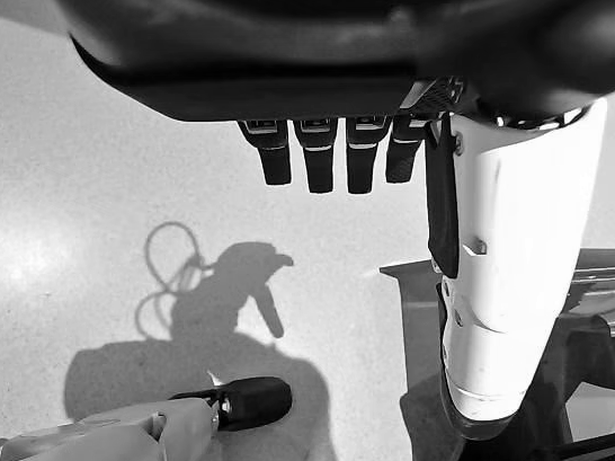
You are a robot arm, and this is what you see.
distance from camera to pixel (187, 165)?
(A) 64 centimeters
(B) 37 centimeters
A

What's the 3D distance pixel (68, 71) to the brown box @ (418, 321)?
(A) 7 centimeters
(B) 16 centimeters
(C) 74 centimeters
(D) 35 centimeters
C

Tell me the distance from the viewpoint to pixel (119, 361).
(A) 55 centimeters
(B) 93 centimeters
A

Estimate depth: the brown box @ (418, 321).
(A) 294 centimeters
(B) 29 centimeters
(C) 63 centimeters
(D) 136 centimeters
C

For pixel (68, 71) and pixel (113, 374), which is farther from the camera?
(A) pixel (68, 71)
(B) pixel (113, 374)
A

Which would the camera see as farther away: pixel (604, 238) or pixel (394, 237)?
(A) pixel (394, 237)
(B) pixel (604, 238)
B

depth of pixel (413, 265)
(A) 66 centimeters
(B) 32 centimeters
A

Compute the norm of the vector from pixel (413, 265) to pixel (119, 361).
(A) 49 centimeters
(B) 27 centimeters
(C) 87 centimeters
A

